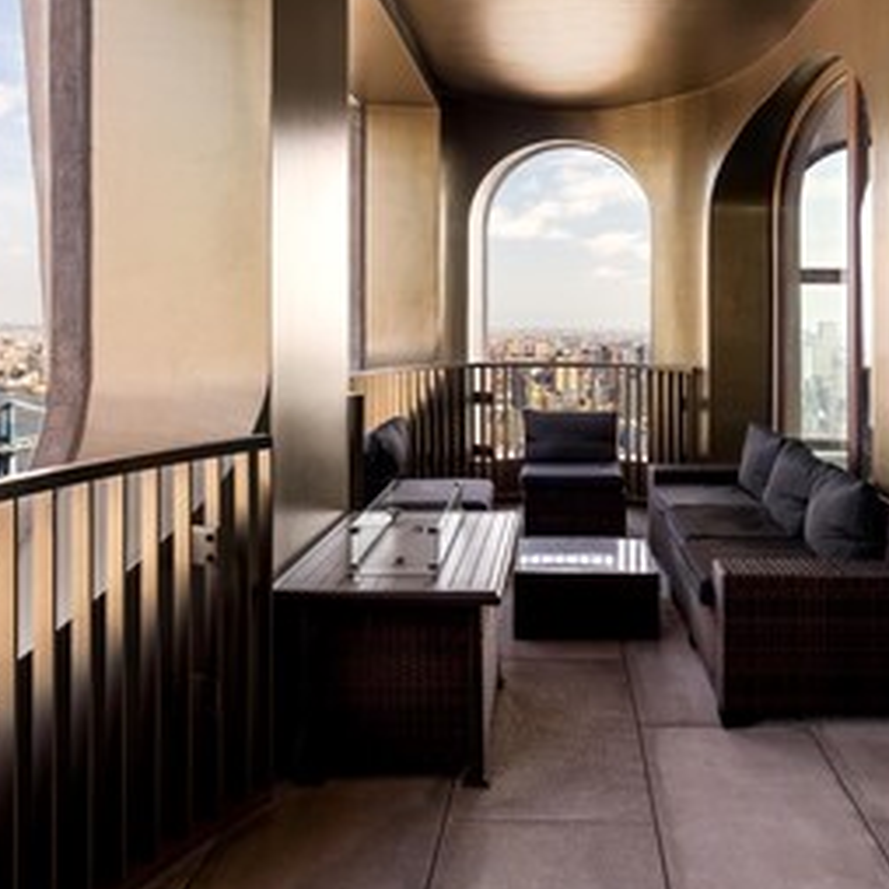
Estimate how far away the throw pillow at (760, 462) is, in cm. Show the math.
Edges: (768, 427), (743, 491)
Real size ~ 37.1 cm
Apparent size = sqrt((768 - 743)**2 + (491 - 427)**2) = 69 px
Focal length ~ 1010 px
Distance from the camera = focal length * real size / apparent size = 1010 * 37.1 / 69 = 543.1 cm
